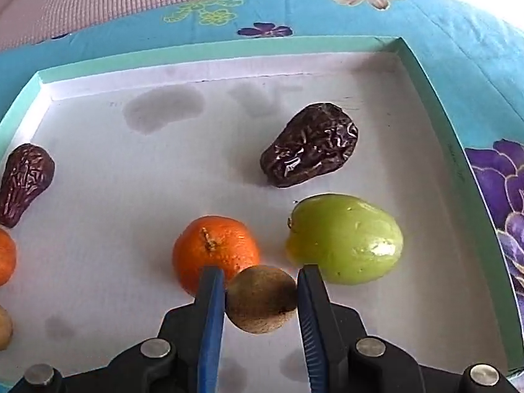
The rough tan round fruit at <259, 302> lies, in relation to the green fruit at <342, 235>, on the left side of it in the image.
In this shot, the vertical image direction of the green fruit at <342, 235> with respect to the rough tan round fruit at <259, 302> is up.
